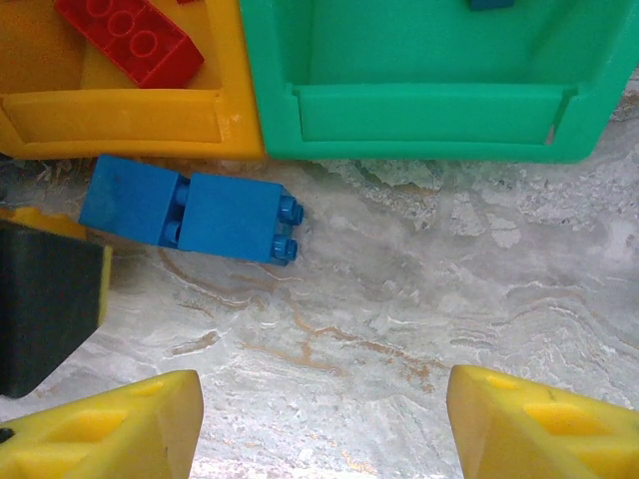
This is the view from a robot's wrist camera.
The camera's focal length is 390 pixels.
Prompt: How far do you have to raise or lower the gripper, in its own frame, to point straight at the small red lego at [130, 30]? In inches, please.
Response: up by 3.3

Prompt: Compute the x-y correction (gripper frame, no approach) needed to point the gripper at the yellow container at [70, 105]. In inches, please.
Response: left by 4.0 / up by 2.2

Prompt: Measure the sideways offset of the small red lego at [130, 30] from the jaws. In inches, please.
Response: left by 3.4

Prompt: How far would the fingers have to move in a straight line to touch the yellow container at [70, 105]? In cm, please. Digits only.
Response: 14.8

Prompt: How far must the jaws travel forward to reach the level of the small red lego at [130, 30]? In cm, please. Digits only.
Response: 13.1

